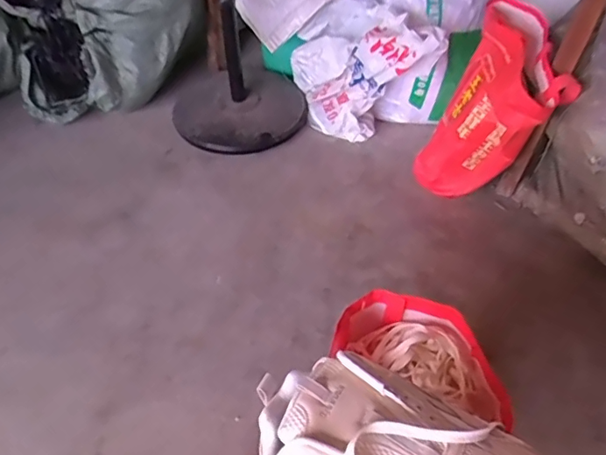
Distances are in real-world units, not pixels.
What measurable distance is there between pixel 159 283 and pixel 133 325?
3.87 inches

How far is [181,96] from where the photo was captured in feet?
5.054

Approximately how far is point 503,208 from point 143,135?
1003 millimetres

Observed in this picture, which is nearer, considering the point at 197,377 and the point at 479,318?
the point at 197,377

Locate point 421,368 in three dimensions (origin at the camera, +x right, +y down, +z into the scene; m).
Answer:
(0.160, 0.191, 0.717)

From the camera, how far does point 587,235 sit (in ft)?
3.971

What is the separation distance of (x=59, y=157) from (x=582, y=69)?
4.407 feet

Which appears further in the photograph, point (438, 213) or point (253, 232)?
point (438, 213)

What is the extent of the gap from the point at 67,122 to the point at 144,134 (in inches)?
8.73

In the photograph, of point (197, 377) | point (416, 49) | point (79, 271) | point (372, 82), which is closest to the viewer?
point (197, 377)

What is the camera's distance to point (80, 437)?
91.0 cm

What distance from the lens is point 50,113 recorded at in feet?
4.841

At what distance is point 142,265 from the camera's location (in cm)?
112.3

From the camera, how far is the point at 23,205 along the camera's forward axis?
1.275 metres

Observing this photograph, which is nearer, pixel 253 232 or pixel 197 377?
pixel 197 377

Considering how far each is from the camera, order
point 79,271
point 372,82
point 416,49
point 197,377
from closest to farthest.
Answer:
point 197,377 < point 79,271 < point 416,49 < point 372,82

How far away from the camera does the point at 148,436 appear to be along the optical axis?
0.938m

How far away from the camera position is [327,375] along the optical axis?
42.5cm

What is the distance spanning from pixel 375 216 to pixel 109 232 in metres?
0.646

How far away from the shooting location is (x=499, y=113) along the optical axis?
114.1cm

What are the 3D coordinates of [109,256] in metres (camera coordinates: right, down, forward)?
(-0.418, 0.063, 1.142)

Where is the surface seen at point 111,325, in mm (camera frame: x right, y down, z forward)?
(-382, 197, 1060)

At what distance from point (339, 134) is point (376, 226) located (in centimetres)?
32.3
